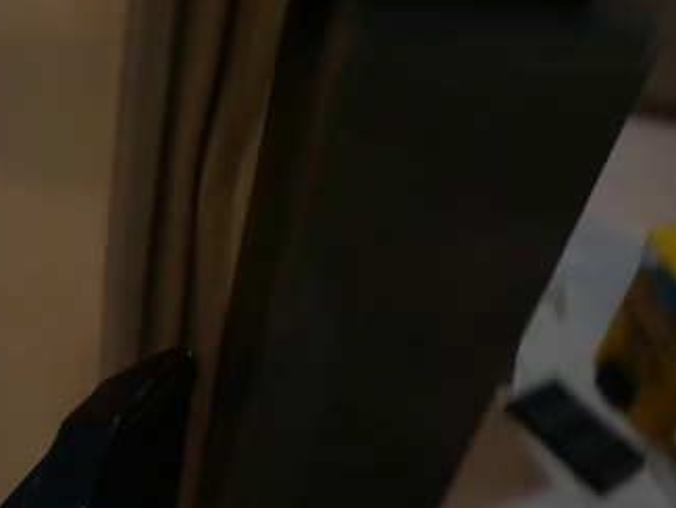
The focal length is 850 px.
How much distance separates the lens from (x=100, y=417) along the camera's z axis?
8.8cm

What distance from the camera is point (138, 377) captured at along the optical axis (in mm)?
99

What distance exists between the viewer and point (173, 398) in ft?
0.329

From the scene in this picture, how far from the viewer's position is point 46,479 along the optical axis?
79 millimetres

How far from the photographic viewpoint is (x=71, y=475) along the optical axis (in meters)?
0.079

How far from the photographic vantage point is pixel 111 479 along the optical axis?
0.081m

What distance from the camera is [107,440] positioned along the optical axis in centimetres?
8.3
